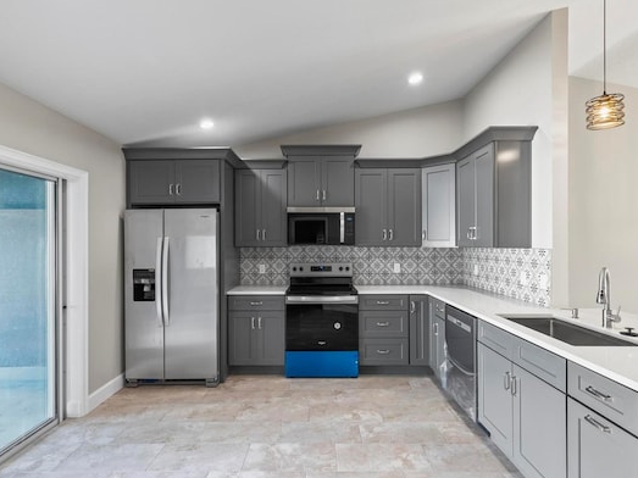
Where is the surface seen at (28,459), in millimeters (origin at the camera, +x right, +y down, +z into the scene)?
(-2024, 1535, 2634)

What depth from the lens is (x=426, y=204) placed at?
4399 mm

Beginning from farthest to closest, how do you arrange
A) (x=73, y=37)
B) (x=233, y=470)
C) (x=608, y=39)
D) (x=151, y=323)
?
(x=151, y=323) > (x=608, y=39) > (x=233, y=470) > (x=73, y=37)

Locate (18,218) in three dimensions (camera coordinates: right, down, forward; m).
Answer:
(-2.28, -0.15, 2.87)

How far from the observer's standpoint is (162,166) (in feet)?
13.2

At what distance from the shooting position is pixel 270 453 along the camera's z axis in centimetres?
266

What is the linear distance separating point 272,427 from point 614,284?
344cm

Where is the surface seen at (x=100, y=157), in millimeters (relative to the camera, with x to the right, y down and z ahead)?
(-2075, -771, 3578)

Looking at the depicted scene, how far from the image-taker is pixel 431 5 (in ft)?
7.88

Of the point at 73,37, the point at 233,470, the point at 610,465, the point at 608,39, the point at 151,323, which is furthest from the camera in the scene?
the point at 151,323

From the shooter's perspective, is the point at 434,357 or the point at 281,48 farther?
the point at 434,357

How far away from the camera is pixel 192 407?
340 centimetres

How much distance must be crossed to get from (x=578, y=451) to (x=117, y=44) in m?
3.23

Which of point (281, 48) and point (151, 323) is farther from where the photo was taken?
point (151, 323)

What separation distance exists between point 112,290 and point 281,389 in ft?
6.39

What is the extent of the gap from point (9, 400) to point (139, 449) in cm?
103

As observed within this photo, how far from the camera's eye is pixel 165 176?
402 cm

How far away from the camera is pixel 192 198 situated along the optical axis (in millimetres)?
4013

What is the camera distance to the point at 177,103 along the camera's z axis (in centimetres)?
319

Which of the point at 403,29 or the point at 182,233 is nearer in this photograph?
the point at 403,29

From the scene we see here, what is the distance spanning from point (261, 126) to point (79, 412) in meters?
3.26

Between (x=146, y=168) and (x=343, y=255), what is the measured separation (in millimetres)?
2472

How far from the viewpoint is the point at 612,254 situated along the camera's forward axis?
11.6 feet
